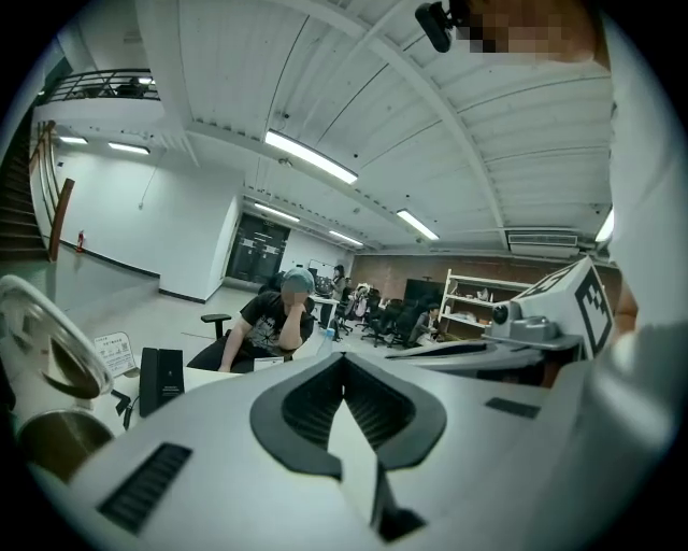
Which of the two, the spot at pixel (386, 352) or the spot at pixel (357, 292), is further from the camera?
the spot at pixel (357, 292)
which of the spot at pixel (358, 315) and the spot at pixel (315, 239) does the camera see from farther away
the spot at pixel (315, 239)
What's the distance to the spot at pixel (203, 372) from the camera position? (Unit: meters) No need to be exact.
~0.4 metres
How far is the spot at pixel (256, 140) from me, looking through this camera? (Unit: meters) No need to be exact.
~1.8 metres
Is the spot at pixel (389, 345) less than 2 metres from the camera?
no
How long would a straight line from the spot at pixel (389, 345) to the spot at pixel (315, 239) be? (Unit: meters) No need to be exact.
~3.6 metres
